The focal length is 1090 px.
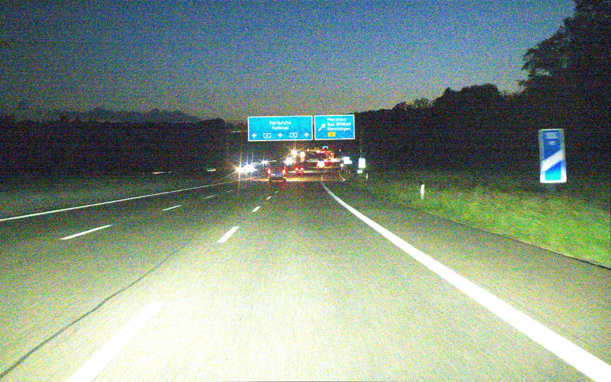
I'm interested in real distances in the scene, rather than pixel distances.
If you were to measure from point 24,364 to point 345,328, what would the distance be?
3422 mm

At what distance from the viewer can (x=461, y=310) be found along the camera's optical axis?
39.9 feet

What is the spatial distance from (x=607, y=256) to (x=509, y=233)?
829cm

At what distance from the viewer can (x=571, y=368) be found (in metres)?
8.56

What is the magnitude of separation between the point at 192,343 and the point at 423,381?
251 centimetres

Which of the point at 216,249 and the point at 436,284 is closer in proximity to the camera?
the point at 436,284

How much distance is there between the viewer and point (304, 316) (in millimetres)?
11612

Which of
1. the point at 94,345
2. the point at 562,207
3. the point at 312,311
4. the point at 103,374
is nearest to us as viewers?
the point at 103,374

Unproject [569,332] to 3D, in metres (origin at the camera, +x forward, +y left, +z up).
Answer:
(10.64, -2.60, -1.41)

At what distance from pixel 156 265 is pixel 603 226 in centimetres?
912

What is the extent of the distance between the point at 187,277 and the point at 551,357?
7.53 m

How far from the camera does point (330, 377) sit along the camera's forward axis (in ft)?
26.7

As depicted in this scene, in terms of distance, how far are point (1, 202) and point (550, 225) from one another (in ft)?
62.2

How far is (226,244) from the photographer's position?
73.3ft

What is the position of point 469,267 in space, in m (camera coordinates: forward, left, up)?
(17.70, -2.70, -1.30)

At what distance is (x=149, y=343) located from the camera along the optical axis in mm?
9754

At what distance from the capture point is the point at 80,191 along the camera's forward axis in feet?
158

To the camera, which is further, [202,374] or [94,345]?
[94,345]

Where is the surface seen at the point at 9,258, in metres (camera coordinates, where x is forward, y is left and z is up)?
(18.31, 4.93, -1.20)

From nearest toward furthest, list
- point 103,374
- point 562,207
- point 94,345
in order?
point 103,374, point 94,345, point 562,207

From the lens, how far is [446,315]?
38.7ft

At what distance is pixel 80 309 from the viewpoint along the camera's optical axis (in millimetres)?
11987

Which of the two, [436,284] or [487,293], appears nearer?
[487,293]
